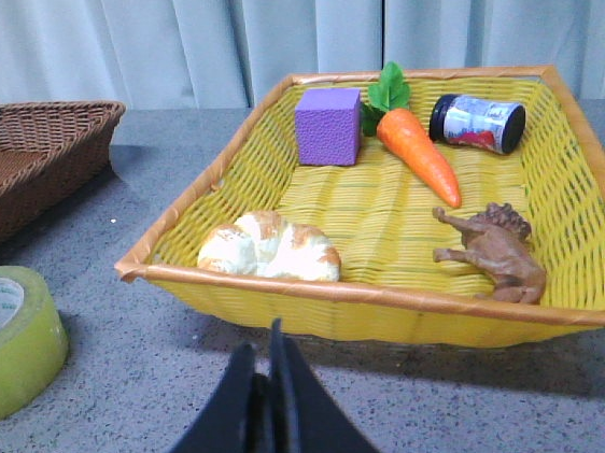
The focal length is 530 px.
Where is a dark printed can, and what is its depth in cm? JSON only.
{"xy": [462, 119], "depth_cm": 52.4}
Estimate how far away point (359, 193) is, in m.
0.506
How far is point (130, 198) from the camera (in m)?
0.575
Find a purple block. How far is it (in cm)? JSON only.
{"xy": [326, 114], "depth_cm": 51.6}
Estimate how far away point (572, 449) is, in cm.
26.6
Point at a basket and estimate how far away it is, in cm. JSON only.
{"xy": [397, 297], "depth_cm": 27.7}
